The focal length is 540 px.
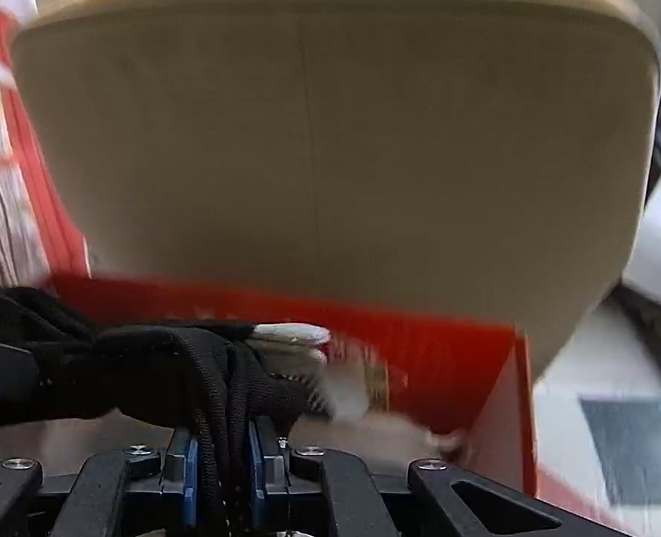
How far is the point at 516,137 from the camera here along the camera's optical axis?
286mm

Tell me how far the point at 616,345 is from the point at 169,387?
1.436 metres

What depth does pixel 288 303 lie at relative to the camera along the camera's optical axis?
318mm

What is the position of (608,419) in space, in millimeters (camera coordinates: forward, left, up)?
(411, -239, -120)

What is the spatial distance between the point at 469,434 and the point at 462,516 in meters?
0.252

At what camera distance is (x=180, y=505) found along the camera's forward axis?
3.34 inches

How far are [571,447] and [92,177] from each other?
40.9 centimetres

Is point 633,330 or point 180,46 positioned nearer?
point 180,46

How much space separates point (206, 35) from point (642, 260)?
102.3 cm

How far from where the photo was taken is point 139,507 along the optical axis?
0.270 feet

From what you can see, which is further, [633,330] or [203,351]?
[633,330]

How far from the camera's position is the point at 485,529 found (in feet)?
0.226

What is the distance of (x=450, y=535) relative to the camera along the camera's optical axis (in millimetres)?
71

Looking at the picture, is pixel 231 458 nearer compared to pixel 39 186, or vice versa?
pixel 231 458

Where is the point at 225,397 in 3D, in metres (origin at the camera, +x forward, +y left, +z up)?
(0.122, 0.024, -0.029)

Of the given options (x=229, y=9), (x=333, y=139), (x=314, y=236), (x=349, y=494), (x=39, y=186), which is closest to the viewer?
(x=349, y=494)

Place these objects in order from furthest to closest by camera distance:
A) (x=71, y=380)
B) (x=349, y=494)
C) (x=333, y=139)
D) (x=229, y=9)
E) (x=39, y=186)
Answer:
(x=39, y=186) > (x=333, y=139) > (x=229, y=9) > (x=71, y=380) > (x=349, y=494)

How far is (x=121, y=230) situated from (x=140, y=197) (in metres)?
0.047

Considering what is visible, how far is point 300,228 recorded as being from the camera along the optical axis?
346 millimetres

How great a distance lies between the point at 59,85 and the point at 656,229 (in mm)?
1030

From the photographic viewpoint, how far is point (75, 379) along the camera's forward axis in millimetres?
146

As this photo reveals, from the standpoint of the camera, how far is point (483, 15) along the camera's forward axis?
23.6cm

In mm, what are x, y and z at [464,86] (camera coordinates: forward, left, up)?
(265, -70, 91)
